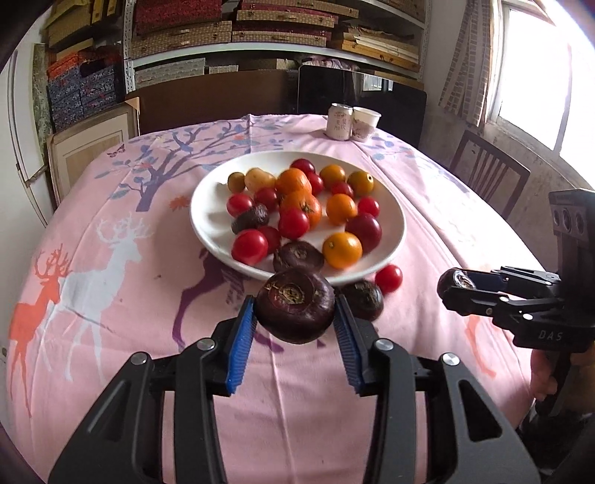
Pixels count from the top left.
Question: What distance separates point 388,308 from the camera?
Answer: around 20.3 cm

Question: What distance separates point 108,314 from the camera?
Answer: around 16.4 cm

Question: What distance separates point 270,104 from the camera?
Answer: around 108.7 cm

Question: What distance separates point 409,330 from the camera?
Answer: around 18.4 cm

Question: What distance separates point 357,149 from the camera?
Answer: around 49.6 cm

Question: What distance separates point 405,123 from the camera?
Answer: around 129.6 cm

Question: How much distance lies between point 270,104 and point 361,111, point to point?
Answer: around 79.8 cm

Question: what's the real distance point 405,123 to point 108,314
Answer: around 174.1 cm

